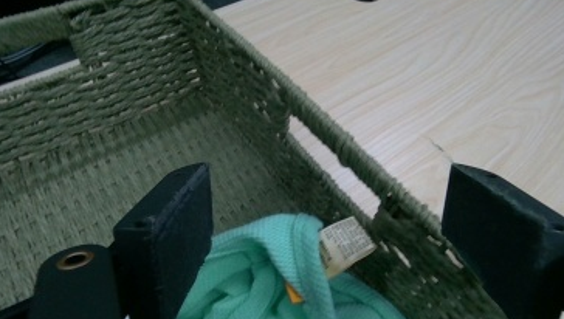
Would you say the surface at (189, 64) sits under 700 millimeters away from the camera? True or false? true
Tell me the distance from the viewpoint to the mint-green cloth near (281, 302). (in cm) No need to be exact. Around 21 centimeters.
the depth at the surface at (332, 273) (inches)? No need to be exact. 7 inches.
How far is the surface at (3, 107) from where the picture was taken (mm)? The surface at (3, 107) sits about 260 millimeters away.
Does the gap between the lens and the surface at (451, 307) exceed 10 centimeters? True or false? true
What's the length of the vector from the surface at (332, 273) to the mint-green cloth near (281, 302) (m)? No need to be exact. I get 0.05 meters.
